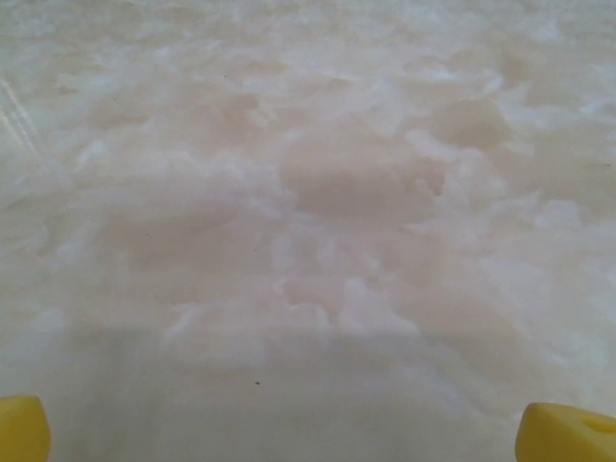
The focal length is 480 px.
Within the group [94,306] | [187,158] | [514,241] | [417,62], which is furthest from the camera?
[417,62]

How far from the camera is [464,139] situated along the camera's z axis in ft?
0.739

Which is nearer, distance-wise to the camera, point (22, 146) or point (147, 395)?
point (147, 395)

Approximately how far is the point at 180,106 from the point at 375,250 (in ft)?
0.419

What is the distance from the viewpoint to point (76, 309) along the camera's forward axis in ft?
0.546

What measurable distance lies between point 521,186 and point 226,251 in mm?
127

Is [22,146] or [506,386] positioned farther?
[22,146]

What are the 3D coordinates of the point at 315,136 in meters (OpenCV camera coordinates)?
(0.003, -0.044, 0.226)

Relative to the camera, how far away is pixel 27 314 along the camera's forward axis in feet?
0.541

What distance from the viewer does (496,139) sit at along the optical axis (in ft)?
0.739

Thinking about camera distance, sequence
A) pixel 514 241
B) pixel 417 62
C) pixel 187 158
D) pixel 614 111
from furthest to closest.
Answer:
pixel 417 62 > pixel 614 111 > pixel 187 158 > pixel 514 241

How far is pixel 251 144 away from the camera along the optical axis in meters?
0.223

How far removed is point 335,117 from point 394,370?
130mm

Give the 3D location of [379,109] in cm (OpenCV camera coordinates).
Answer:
(3.5, -6.0, 23.9)

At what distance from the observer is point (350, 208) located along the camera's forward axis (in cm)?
19.8

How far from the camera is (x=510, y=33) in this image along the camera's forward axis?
28.2cm

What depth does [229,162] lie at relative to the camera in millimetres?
215

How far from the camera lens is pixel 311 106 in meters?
0.240

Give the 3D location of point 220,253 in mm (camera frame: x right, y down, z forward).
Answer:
(-34, 9, 183)

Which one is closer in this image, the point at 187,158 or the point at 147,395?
the point at 147,395

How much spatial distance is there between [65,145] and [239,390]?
151mm

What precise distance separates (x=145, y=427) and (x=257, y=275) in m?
0.065

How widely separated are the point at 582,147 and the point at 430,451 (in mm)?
158
